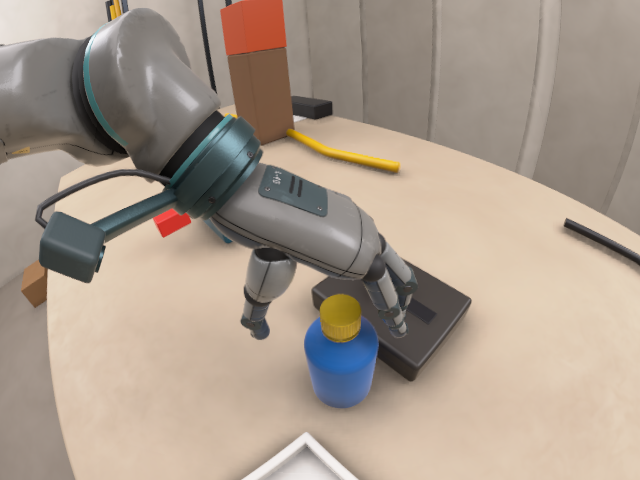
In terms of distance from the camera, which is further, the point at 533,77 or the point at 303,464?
the point at 533,77

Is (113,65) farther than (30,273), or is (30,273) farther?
(30,273)

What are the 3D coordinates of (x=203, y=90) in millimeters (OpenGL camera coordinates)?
(-59, 76, -131)

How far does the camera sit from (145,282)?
45.3 cm

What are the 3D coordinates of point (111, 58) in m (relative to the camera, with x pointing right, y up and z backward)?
(-0.087, 0.076, -0.086)

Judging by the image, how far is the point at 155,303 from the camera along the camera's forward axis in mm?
415

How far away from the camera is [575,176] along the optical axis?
1517 mm

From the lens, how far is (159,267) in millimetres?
481

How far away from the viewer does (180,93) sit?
0.388 ft

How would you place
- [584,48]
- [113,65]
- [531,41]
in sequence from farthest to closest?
[531,41], [584,48], [113,65]

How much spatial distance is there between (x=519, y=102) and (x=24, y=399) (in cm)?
362.4

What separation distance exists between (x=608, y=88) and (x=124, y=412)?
2478 mm

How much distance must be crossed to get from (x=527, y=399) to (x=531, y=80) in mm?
2118

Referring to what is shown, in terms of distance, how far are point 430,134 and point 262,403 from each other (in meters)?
2.59

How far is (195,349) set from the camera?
1.152 ft

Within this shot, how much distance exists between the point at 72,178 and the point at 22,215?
1.54 metres

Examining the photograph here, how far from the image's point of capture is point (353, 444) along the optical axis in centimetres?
25.2

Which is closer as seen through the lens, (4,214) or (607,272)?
(607,272)

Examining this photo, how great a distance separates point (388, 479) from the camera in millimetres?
218

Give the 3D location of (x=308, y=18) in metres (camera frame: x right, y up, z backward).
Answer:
(-0.123, 2.368, -2.566)

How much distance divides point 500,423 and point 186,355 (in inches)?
15.42

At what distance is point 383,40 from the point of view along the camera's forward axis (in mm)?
2151

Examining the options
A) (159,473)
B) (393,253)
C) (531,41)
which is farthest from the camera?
(531,41)
